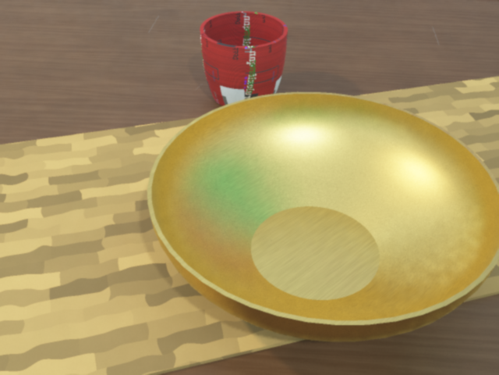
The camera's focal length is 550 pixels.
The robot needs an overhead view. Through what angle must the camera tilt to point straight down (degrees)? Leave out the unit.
50
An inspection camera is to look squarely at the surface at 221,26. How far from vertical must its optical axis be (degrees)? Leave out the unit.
89
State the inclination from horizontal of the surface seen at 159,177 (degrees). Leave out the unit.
79
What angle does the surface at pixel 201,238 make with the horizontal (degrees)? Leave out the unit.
34
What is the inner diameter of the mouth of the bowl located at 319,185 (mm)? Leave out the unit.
176
